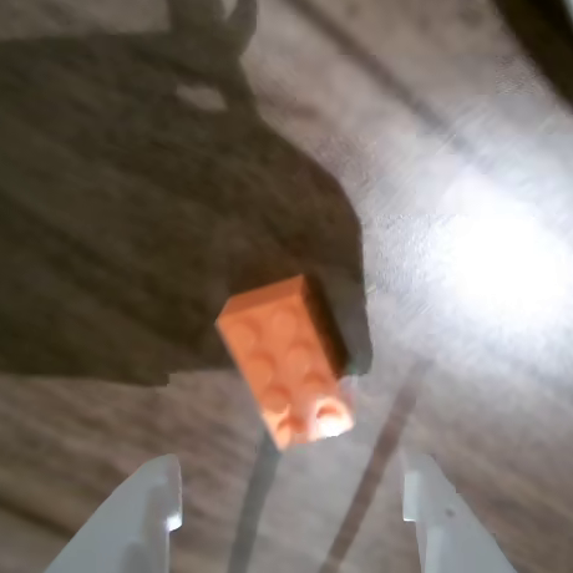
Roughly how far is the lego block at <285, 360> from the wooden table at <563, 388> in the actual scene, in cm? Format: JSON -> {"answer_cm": 7.2}
